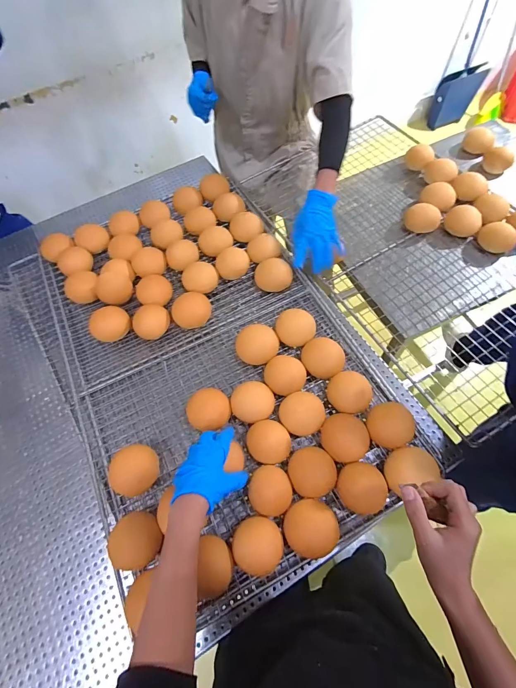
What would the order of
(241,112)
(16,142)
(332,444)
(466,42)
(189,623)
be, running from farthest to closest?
(466,42), (16,142), (241,112), (332,444), (189,623)

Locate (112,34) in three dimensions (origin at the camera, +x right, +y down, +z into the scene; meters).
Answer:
(-0.551, -1.174, 1.244)

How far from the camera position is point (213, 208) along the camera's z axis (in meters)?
0.820

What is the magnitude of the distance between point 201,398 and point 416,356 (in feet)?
1.466

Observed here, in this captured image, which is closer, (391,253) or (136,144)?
(391,253)

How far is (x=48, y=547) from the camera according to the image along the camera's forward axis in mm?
549

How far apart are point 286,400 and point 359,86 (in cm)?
232.8

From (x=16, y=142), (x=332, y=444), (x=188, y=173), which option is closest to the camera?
(x=332, y=444)

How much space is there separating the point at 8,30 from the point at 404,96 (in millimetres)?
2161

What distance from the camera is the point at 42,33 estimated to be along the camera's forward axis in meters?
1.153

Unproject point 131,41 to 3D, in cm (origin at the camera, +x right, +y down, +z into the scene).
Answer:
(-49.2, -117.7, 127.4)

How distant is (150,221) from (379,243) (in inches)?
22.44

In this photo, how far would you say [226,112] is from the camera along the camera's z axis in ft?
3.139

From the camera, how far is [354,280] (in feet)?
2.537

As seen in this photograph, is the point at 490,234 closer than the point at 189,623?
No

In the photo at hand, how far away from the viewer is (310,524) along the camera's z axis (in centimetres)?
49.7

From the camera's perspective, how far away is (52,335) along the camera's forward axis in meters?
0.735

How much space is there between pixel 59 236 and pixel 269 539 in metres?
0.792

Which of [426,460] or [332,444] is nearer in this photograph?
[426,460]

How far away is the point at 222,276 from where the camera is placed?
745mm

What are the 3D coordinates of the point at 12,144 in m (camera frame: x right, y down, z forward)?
(-0.956, -0.777, 1.275)

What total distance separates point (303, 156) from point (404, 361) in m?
0.718

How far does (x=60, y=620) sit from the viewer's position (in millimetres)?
504
